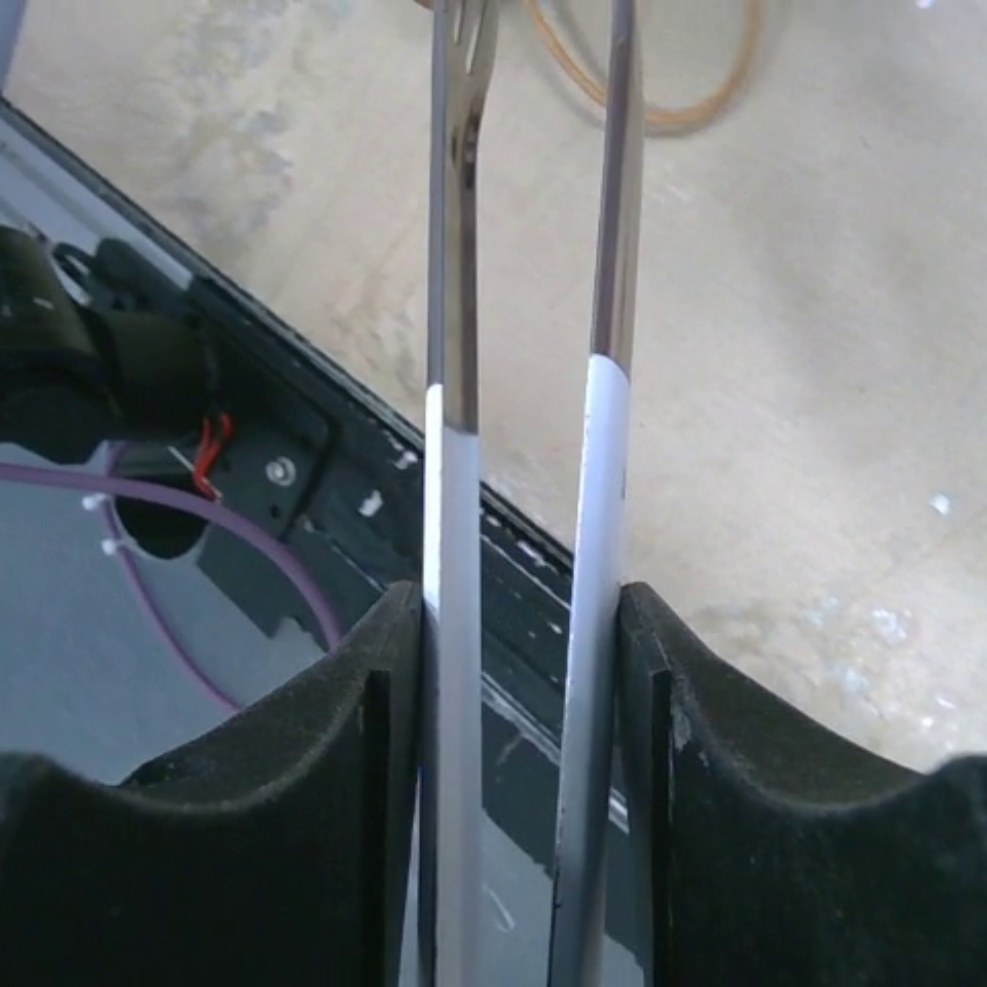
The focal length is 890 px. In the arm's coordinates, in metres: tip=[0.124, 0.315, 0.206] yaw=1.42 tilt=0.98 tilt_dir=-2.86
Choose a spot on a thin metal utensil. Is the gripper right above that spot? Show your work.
Thin metal utensil: pixel (585, 772)
Where the gripper would land: (820, 532)
Gap right in the image ~ 0.018 m (measured parallel to the ground, though from here the point appears left of the landing spot)
Gap up in the image ~ -0.024 m
Image right, in the arm's axes = (cos(yaw), sin(yaw)) = (cos(1.42), sin(1.42)) = (0.150, 0.989)
Image up, in the arm's axes = (-sin(yaw), cos(yaw)) = (-0.989, 0.150)
Move = gap right * image right + gap up * image up = 0.018 * (0.150, 0.989) + (-0.024) * (-0.989, 0.150) = (0.026, 0.014) m
New position = tip + move = (0.124, 0.315) + (0.026, 0.014) = (0.150, 0.329) m
Distance to move = sqrt(0.026**2 + 0.014**2) = 0.030 m
Lined up (within 0.02 m)? 0.030 >= 0.02, so no
